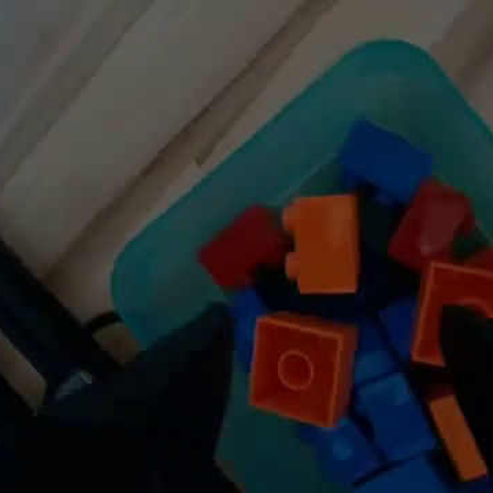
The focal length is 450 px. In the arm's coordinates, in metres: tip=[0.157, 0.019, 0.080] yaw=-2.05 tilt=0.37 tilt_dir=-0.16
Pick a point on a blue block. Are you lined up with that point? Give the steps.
Blue block: pixel (380, 158)
Spot straight below the gripper: (349, 301)
Error right in the image ≈ 0.012 m
Error up in the image ≈ 0.053 m
Image right, in the arm's axes = (cos(yaw), sin(yaw)) = (cos(-2.05), sin(-2.05)) = (-0.461, -0.887)
Image up, in the arm's axes = (-sin(yaw), cos(yaw)) = (0.887, -0.461)
Move = error right × image right + error up × image up = 0.012 × (-0.461, -0.887) + 0.053 × (0.887, -0.461) = (0.041, -0.035) m
Target = tip + move = (0.157, 0.019) + (0.041, -0.035) = (0.198, -0.016) m
Distance to move = √(0.041² + (-0.035)²) = 0.054 m
Lined up (within 0.02 m)? 0.054 ≥ 0.02, so no
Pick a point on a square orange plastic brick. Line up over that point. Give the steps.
Square orange plastic brick: pixel (304, 344)
Spot straight below the gripper: (349, 301)
Error right in the image ≈ -0.016 m
Error up in the image ≈ -0.013 m
Image right, in the arm's axes = (cos(yaw), sin(yaw)) = (cos(-2.05), sin(-2.05)) = (-0.461, -0.887)
Image up, in the arm's axes = (-sin(yaw), cos(yaw)) = (0.887, -0.461)
Move = error right × image right + error up × image up = -0.016 × (-0.461, -0.887) + (-0.013) × (0.887, -0.461) = (-0.004, 0.020) m
Target = tip + move = (0.157, 0.019) + (-0.004, 0.020) = (0.153, 0.039) m
Distance to move = √((-0.004)² + 0.020²) = 0.02040 m
Lined up before moving (within 0.02 m)? 0.02040 ≥ 0.02, so no
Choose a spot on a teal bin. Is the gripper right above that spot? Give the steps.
Teal bin: pixel (386, 86)
Spot straight below the gripper: (349, 301)
Error right in the image ≈ 0.014 m
Error up in the image ≈ 0.075 m
Image right, in the arm's axes = (cos(yaw), sin(yaw)) = (cos(-2.05), sin(-2.05)) = (-0.461, -0.887)
Image up, in the arm's axes = (-sin(yaw), cos(yaw)) = (0.887, -0.461)
Move = error right × image right + error up × image up = 0.014 × (-0.461, -0.887) + 0.075 × (0.887, -0.461) = (0.060, -0.047) m
Target = tip + move = (0.157, 0.019) + (0.060, -0.047) = (0.217, -0.028) m
Distance to move = √(0.060² + (-0.047)²) = 0.076 m
Lined up (within 0.02 m)? 0.076 ≥ 0.02, so no
